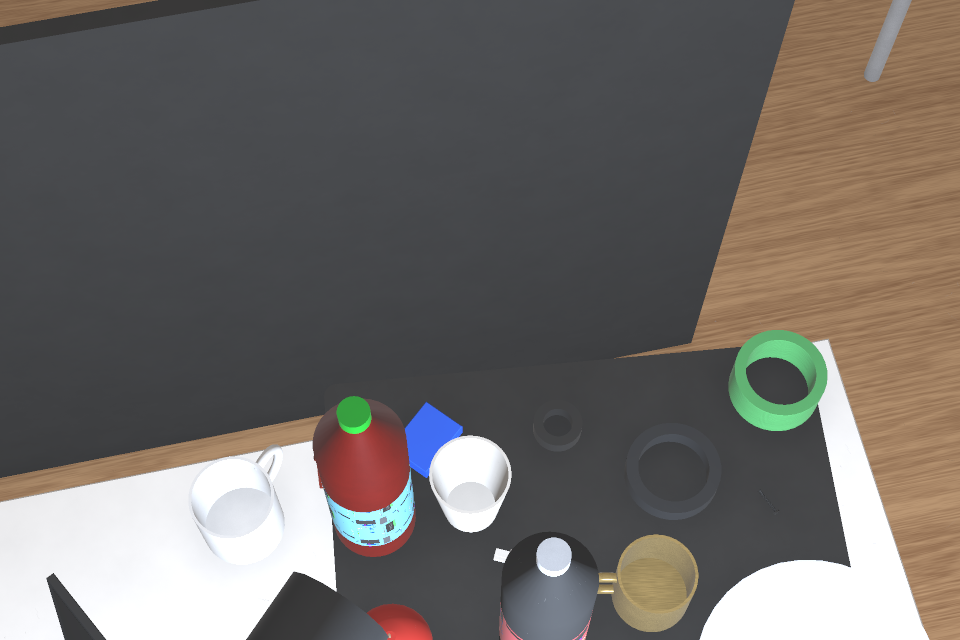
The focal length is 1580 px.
Input: What's the camera depth reading for the mug located at <652, 583>? Reply in plain English.
Output: The photo places the mug located at <652, 583> at a depth of 5.4ft.
Input: Depth reading at the bottle located at <547, 589>? Reply in plain English.
Output: The z-distance from the camera to the bottle located at <547, 589> is 4.5ft.
Input: The surface at <422, 474> — depth? Reply in plain English.
Output: The z-distance from the camera to the surface at <422, 474> is 5.6ft.
Input: distance from camera to the surface at <934, 525>? Reply in plain English.
Output: From the lens, the surface at <934, 525> is about 7.9ft away.
